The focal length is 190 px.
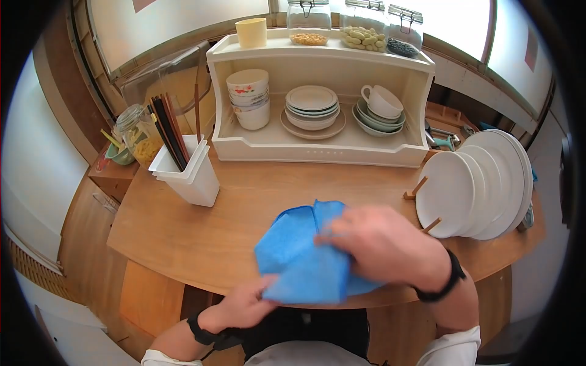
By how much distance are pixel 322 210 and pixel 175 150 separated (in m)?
0.331

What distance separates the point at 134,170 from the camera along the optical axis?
67.6 centimetres

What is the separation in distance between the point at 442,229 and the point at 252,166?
0.468 m

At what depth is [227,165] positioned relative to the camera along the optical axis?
48.6 cm

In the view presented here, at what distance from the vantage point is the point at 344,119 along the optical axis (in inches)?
20.36

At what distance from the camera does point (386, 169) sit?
0.454 metres

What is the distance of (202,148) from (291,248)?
0.248 meters

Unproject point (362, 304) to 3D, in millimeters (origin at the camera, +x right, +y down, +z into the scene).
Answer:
(142, 235, 282)

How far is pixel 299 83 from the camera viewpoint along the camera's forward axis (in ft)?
1.944

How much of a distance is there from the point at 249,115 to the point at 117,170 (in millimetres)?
792

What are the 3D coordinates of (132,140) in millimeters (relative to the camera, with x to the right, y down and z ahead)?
(-605, -161, 538)

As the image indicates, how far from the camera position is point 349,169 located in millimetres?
459

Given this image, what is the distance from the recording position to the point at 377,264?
0.152 m

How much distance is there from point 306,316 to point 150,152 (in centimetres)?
74.2

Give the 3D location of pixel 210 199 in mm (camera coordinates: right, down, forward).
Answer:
(-173, 41, 395)

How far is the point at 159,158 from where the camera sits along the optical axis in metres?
0.312

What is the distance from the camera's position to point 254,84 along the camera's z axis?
1.367ft
